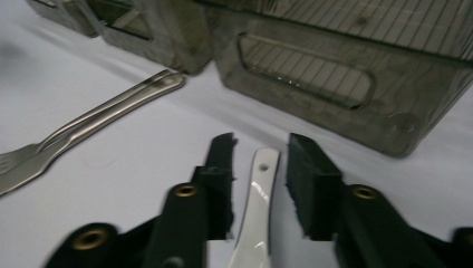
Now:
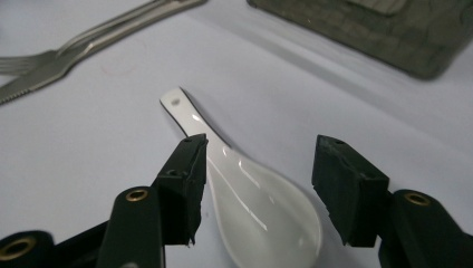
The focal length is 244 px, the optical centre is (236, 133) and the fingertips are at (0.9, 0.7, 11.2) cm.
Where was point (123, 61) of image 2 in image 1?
[105, 152]
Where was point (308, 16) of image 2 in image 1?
[279, 97]
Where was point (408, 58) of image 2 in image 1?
[379, 140]
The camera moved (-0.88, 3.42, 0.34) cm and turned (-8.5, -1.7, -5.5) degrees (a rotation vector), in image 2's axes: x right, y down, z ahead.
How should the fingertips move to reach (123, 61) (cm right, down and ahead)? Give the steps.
Match in image 1: (105, 152)
Lens distortion: small
With the camera's turn undone = (105, 152) rotated by (8.5, 1.7, 5.5) degrees = (114, 104)
Parallax in y = 104 - 61 = 43 px
Pixels from centre = 104 - 133 = -29 px
Depth = (focal length * move down - pixels from centre * move ahead) / parallax = (244 * 3.42 - (-29) * 0.34) / 43 = (834.48 - (-9.86)) / 43 = 844.34 / 43 = 19.6 cm
Right of the camera = (x - centre x) * depth / focal length = (123 - 236) * 19.6 / 244 = -9.1 cm
Down from the camera = (y - centre y) * depth / focal length = (61 - 133) * 19.6 / 244 = -5.8 cm
From the fingertips = (right, down, depth) - fingertips = (-9.1, -5.8, 19.6) - (0.9, 0.7, 11.2) = (-10.0, -6.5, 8.4) cm
Between the fingers? no
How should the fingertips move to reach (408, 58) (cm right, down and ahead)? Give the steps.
Match in image 1: (379, 140)
Lens distortion: small
With the camera's turn undone = (379, 140) rotated by (8.5, 1.7, 5.5) degrees = (390, 118)
Parallax in y = 118 - 58 = 60 px
Pixels from centre = 118 - 133 = -15 px
Depth = (focal length * move down - pixels from centre * move ahead) / parallax = (244 * 3.42 - (-15) * 0.34) / 60 = (834.48 - (-5.1)) / 60 = 839.58 / 60 = 14.0 cm
Right of the camera: about 10.0 cm
Down from the camera: about -4.4 cm
From the fingertips = (right, down, depth) - fingertips = (10.0, -4.4, 14.0) - (0.9, 0.7, 11.2) = (9.1, -5.1, 2.8) cm
Between the fingers? no
